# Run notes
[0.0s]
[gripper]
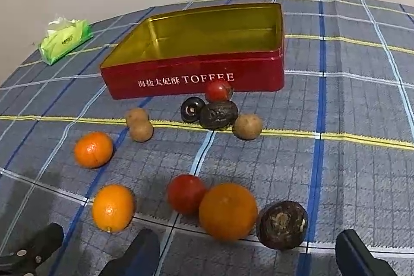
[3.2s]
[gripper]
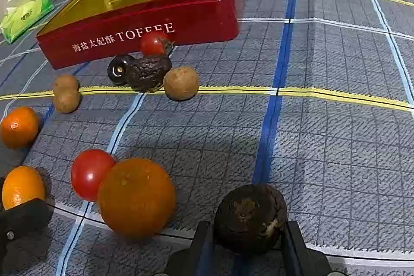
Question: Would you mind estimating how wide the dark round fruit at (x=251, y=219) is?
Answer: roughly 30 mm

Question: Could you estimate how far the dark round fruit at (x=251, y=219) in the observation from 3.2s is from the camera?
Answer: roughly 112 mm

